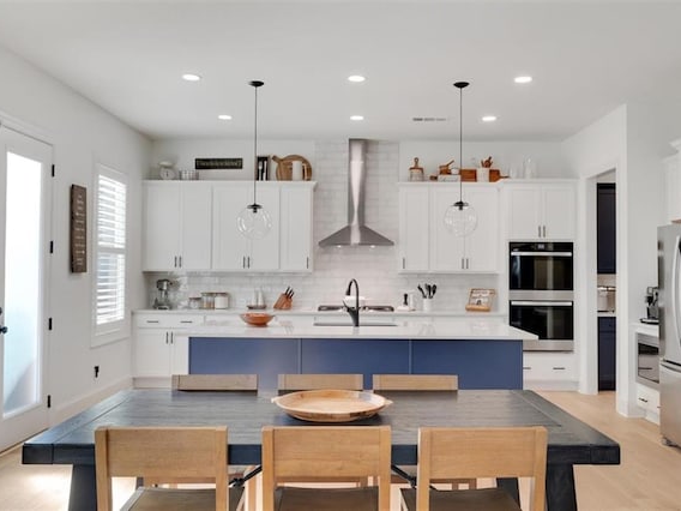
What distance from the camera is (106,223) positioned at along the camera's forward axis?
5.96 metres

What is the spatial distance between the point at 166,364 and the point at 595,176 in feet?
16.9

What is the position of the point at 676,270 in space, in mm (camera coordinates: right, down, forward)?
(2436, 108, 4246)

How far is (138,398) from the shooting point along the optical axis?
266cm

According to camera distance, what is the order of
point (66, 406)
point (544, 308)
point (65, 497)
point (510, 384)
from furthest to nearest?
1. point (544, 308)
2. point (66, 406)
3. point (510, 384)
4. point (65, 497)

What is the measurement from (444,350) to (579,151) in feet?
11.6

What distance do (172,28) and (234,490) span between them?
9.39 feet

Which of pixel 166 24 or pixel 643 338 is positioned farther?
pixel 643 338

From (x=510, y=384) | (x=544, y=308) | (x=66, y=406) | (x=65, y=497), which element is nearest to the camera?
(x=65, y=497)

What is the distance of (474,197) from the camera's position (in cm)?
691

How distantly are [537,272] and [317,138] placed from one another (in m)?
2.99

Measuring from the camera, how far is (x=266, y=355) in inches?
171

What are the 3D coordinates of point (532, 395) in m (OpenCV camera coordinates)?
(0.91, 0.66, 2.77)

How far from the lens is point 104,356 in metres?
5.90

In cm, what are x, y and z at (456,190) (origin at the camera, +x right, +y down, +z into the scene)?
(135, -76, 689)

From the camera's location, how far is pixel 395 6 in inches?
135

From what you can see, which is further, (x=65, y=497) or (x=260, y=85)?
(x=260, y=85)

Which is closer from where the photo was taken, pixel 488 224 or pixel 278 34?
pixel 278 34

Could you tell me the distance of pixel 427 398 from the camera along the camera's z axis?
2.70 meters

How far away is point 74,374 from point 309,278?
287 cm

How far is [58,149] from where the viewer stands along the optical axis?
16.2 ft

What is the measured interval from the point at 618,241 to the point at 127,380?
527cm

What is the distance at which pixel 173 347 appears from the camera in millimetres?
6692
